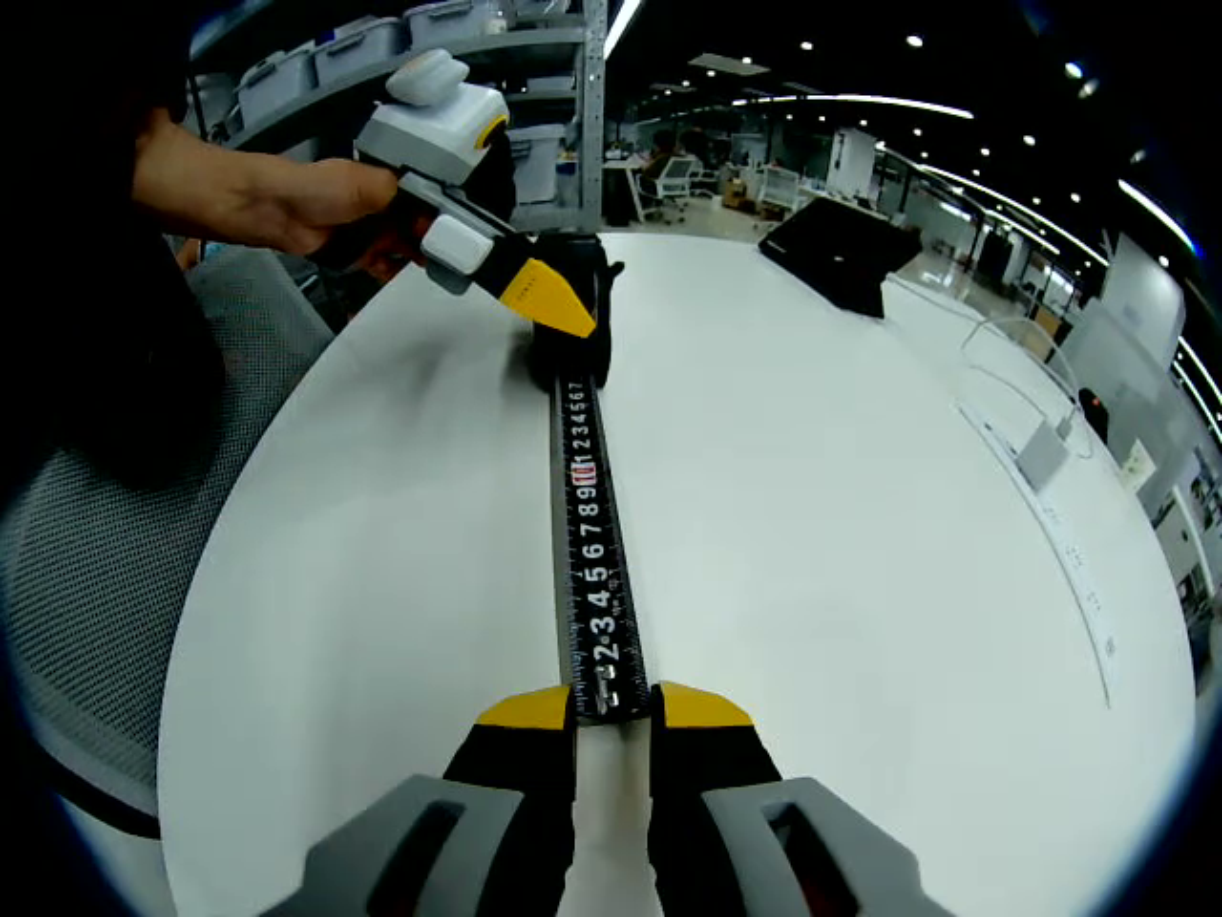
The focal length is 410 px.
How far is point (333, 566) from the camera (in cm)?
15.2
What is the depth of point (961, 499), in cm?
19.7
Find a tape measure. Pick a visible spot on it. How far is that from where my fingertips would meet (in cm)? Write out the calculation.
Where the fingertips would meet: pixel (627, 670), depth ≈ 12.5 cm
Tape measure: pixel (604, 673), depth ≈ 11.3 cm
Forward = object depth − fingertip depth = 11.3 − 12.5 = -1.2 cm
Right of the fingertips ≈ -0.7 cm
Down from the fingertips ≈ -0.5 cm
Total distance = √(forward² + right² + down²) = √((-1.2)² + (-0.7)² + (-0.5)²) = 1.5 cm
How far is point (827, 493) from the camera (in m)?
0.19
